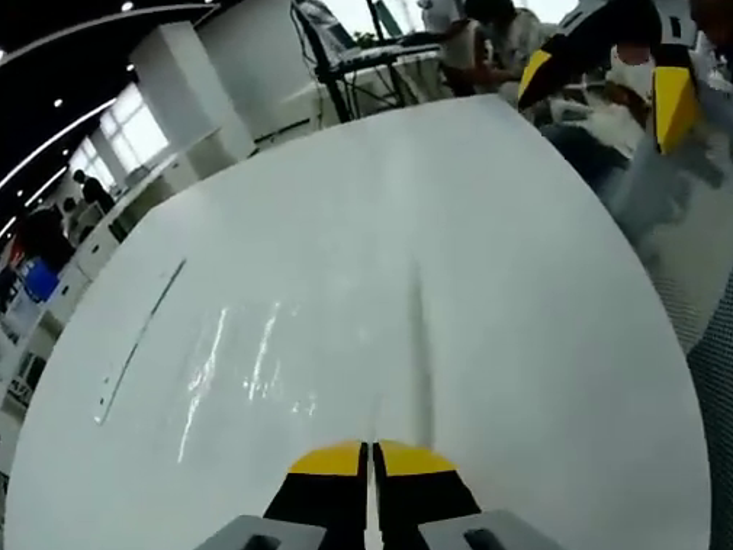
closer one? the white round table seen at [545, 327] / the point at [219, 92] the white round table seen at [545, 327]
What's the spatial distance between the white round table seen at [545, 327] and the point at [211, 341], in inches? approx. 11.9 inches
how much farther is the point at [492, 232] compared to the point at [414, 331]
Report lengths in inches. approx. 1.8 inches
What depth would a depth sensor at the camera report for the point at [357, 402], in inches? approx. 7.5 inches
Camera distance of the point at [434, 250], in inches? approx. 10.7 inches
